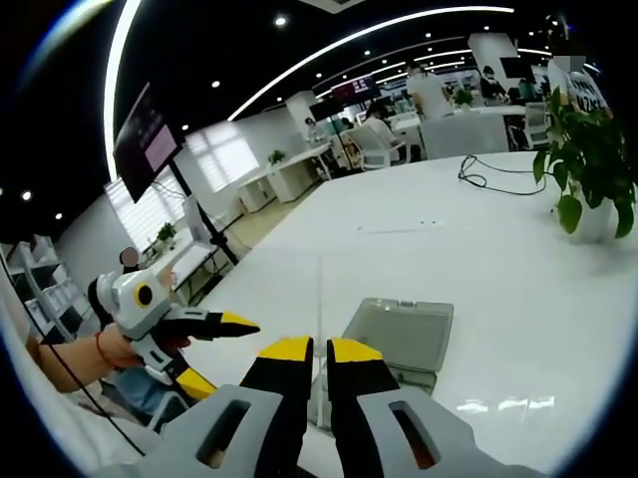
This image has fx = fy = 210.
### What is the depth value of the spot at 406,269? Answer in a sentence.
Looking through the camera, the spot at 406,269 is about 0.4 metres away.

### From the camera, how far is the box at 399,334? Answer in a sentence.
Judging by eye, the box at 399,334 is 0.3 metres from the camera.

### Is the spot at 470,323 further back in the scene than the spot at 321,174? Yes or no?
No.

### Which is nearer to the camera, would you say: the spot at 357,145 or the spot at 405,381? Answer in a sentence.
Looking at the spot at 357,145 and the spot at 405,381, the camera sits closer to the spot at 405,381.

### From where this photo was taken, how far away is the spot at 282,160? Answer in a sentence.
The z-distance from the camera to the spot at 282,160 is 4.3 metres.

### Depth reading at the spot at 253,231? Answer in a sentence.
The camera is separated from the spot at 253,231 by 3.7 metres.

